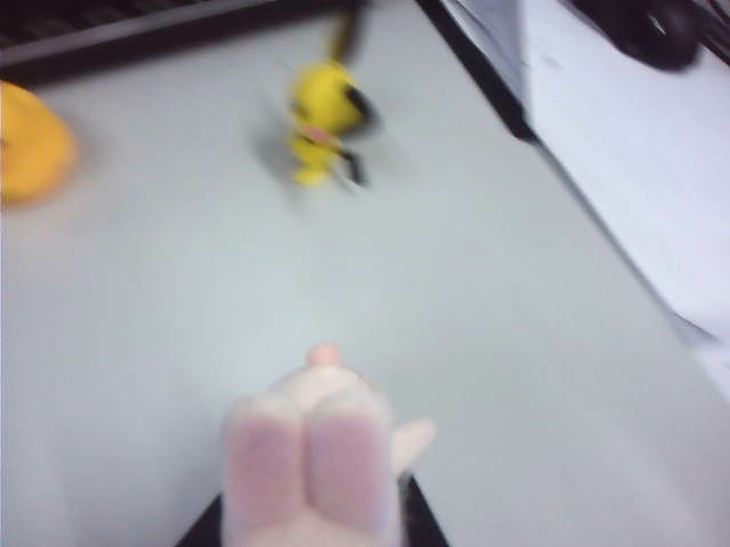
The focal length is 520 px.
Q: checking depth order, the duck @ (29, 154) or the rabbit @ (314, 450) nearer the camera?
A: rabbit
Q: Pixel (261, 62) is how far from the camera (cm)? Round it. Just the number.
A: 28
Q: What's the as-the-crow-flies distance from the duck @ (29, 154) to the rabbit @ (314, 450) (cm)? Round it. Just the number.
A: 17
Q: does pixel (285, 441) exceed 5 cm in distance from the camera
Return a boolean.
A: True
Q: What's the depth to pixel (243, 119) (cm)? Round it. Just the number.
A: 25
Q: Is the distance from the camera to the figurine @ (325, 125) greater than the distance to pixel (607, 495)? Return a boolean.
A: True
